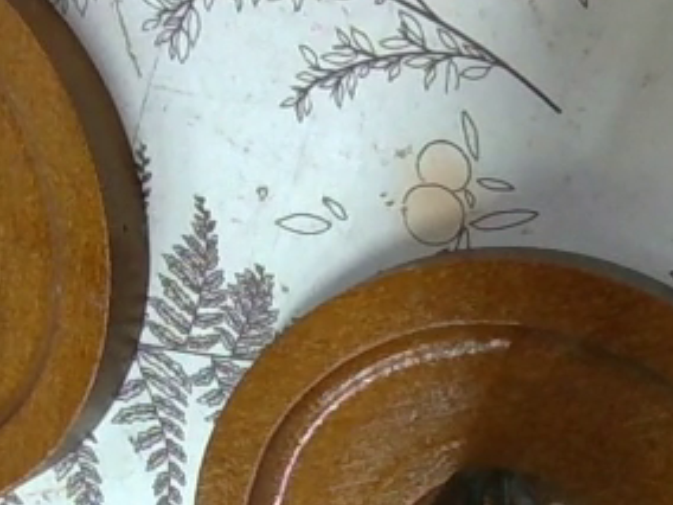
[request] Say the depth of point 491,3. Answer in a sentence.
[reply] Its depth is about 13.9 cm.
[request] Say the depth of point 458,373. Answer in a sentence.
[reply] Its depth is about 13.8 cm.
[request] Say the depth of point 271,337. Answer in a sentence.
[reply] Its depth is about 16.2 cm.
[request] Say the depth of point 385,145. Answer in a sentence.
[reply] Its depth is about 14.9 cm.
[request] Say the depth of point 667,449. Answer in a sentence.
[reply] Its depth is about 12.7 cm.
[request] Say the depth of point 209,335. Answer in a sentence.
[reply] Its depth is about 16.6 cm.
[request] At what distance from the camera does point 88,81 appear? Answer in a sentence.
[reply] Point 88,81 sits about 16.1 cm away.
